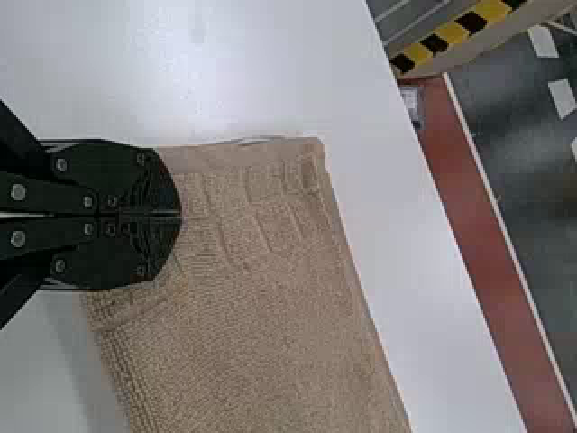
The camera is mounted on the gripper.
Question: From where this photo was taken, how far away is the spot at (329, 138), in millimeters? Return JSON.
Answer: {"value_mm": 330}

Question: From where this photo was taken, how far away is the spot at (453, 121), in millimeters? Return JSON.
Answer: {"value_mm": 2608}

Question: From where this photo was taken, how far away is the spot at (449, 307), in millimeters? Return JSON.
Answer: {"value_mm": 386}

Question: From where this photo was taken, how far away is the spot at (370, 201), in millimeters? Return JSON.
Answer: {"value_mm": 345}

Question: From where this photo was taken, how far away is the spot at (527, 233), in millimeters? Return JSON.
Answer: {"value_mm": 3104}

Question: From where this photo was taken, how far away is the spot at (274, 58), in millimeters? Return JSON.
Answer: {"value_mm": 312}

